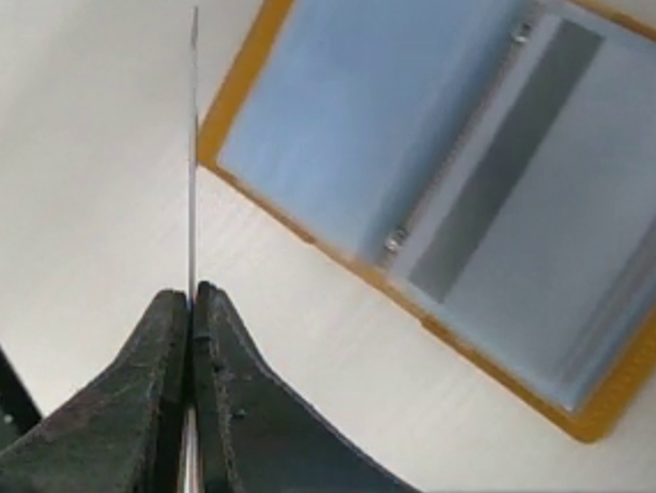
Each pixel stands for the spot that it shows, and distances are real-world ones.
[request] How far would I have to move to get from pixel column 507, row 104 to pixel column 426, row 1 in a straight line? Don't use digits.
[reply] Four centimetres.
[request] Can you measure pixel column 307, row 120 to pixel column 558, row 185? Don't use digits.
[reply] Eight centimetres.
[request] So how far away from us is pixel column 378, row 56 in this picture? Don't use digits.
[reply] Twenty-seven centimetres.
